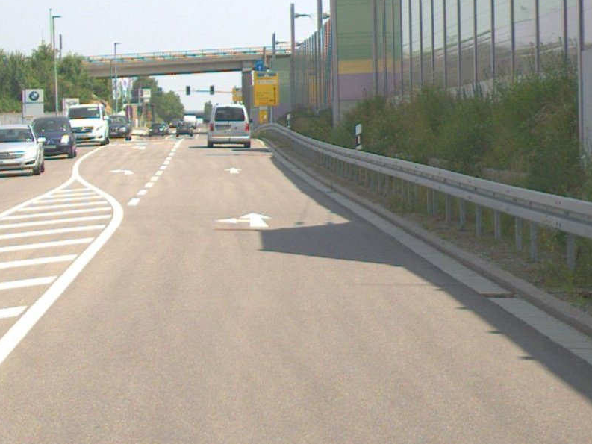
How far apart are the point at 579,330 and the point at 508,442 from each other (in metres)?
6.61

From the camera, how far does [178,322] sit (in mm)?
18807

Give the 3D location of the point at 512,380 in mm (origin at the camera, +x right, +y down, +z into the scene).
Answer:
(1265, 916, 14953)

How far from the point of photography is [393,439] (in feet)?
39.6

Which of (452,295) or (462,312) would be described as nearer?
(462,312)

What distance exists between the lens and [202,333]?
58.5ft

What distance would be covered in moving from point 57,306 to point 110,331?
7.16 feet

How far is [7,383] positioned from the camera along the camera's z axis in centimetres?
1456

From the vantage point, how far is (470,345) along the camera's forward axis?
17260mm

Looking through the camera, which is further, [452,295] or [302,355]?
[452,295]

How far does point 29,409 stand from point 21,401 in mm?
532

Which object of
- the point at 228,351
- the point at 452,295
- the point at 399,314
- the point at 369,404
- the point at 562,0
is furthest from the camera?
the point at 562,0

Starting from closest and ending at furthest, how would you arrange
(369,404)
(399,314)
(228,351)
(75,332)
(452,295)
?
(369,404)
(228,351)
(75,332)
(399,314)
(452,295)

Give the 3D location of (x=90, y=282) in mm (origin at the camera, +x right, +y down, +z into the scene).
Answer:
(-1845, 543, 23025)

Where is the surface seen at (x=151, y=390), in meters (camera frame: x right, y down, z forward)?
(-0.80, 0.93, 14.19)

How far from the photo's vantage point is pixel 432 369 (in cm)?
1552

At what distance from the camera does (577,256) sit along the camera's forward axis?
86.3 feet

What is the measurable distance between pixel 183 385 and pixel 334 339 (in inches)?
111

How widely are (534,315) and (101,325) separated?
11.3 ft

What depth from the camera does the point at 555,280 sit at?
76.1ft

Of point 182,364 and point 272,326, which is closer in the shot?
point 182,364

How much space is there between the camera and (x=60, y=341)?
1724 centimetres

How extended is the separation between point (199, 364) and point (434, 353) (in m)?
1.74
